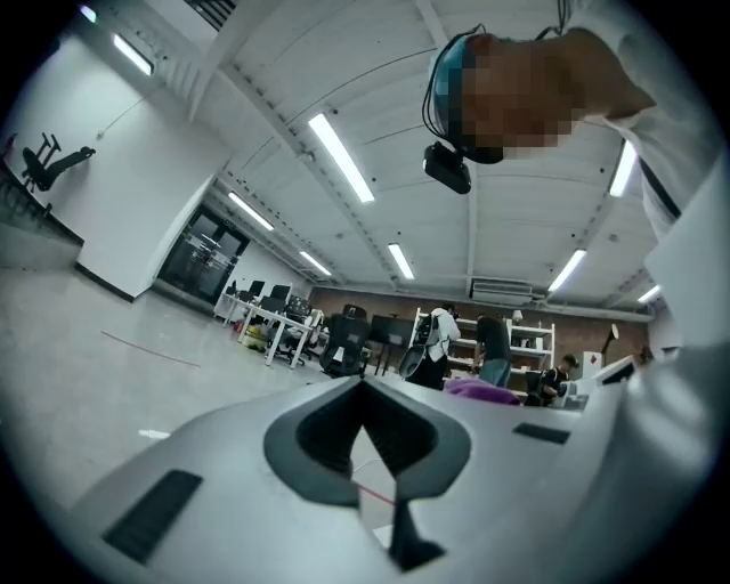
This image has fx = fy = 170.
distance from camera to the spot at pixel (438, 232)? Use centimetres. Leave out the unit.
270.2
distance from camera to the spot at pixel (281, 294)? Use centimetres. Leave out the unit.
278.7
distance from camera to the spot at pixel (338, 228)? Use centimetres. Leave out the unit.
347.0
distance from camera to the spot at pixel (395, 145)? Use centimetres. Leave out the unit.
160.6
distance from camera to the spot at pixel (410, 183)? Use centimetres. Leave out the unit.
202.9
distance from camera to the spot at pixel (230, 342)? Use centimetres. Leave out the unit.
241.7
